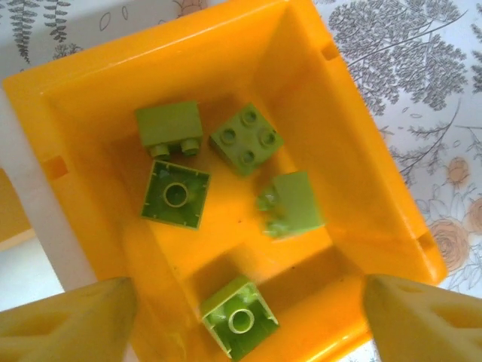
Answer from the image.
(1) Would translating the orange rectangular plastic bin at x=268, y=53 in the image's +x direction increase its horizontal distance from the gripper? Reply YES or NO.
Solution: YES
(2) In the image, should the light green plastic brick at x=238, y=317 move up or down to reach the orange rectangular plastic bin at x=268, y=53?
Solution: Up
